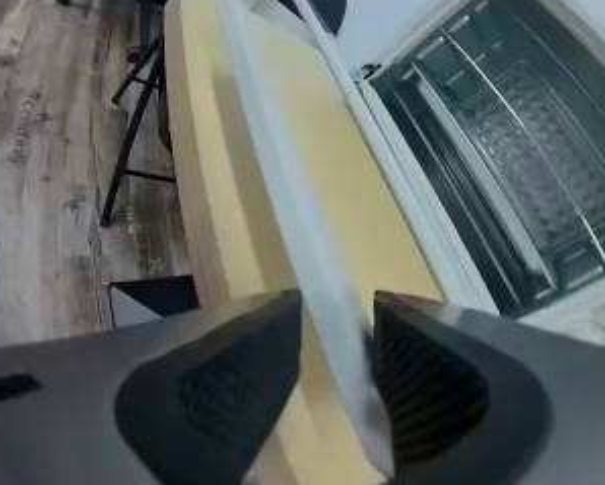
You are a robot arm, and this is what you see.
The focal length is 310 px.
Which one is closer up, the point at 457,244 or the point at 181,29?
the point at 181,29
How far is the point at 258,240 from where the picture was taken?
165 millimetres
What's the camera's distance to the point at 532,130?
404 millimetres
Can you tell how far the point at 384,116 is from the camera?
325 millimetres
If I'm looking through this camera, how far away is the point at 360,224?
240 millimetres
